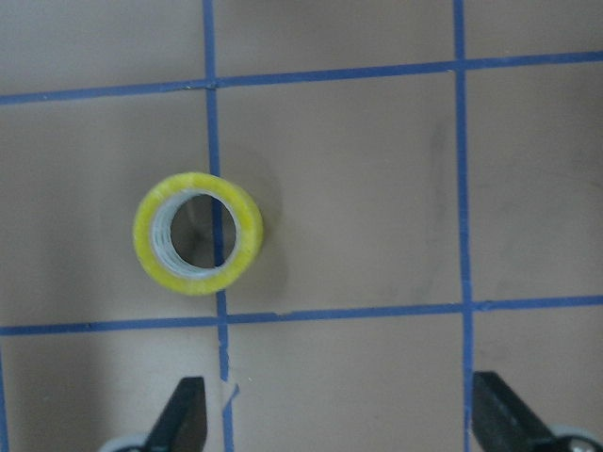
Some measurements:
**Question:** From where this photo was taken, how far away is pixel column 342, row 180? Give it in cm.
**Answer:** about 48 centimetres

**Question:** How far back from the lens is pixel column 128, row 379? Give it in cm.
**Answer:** about 50 centimetres

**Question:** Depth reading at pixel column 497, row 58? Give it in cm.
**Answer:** about 47 centimetres

